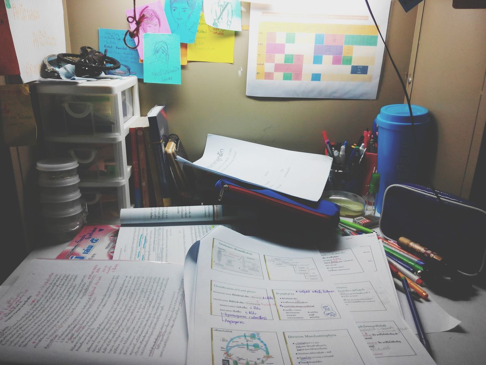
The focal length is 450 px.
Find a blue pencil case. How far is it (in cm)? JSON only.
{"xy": [281, 207], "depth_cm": 67.5}
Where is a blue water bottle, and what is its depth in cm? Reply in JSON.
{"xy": [399, 145], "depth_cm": 74.2}
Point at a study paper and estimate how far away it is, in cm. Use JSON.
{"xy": [266, 166], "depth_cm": 79.2}
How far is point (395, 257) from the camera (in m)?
0.642
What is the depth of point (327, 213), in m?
0.662
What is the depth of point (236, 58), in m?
0.825
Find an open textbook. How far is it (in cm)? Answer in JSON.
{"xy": [171, 229], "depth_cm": 69.9}
